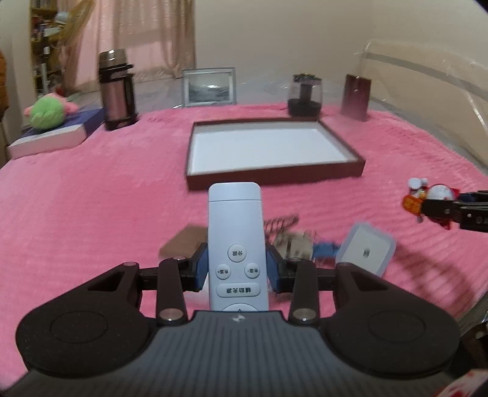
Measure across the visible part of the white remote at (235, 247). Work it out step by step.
Real span: about 3.5 cm
Edges: (208, 249), (264, 245)
Apparent span = sqrt((264 - 208)^2 + (249 - 245)^2) = 56 px
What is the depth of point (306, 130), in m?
0.59
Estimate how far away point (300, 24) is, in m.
1.18
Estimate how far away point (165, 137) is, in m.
0.58
